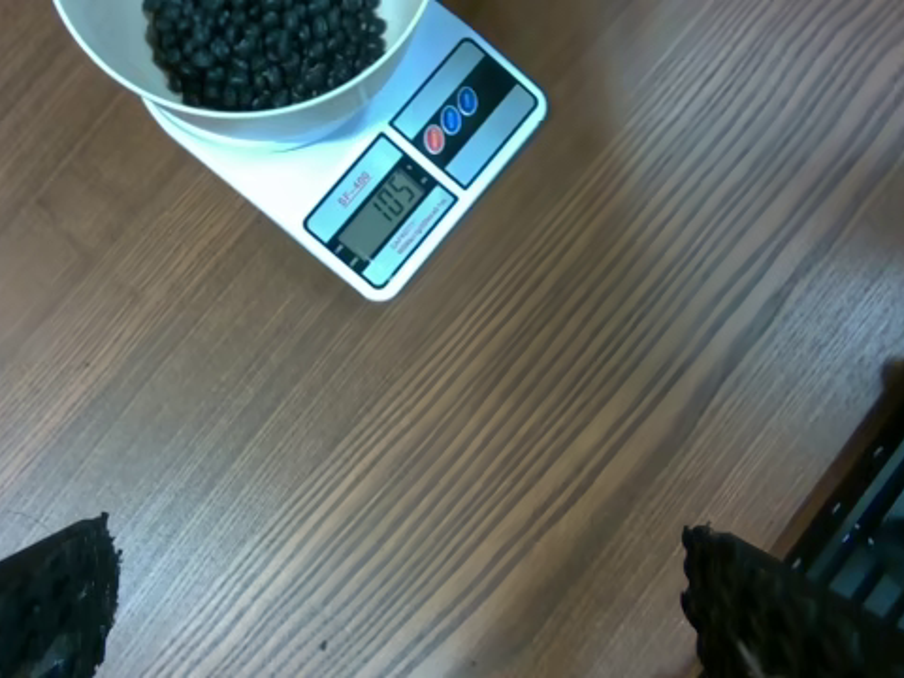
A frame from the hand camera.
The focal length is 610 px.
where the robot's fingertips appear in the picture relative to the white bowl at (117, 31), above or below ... below
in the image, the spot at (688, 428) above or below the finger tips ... above
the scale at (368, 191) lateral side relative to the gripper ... left
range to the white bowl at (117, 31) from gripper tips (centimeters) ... 28.3
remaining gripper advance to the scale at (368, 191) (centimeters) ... 25.7
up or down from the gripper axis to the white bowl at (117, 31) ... up
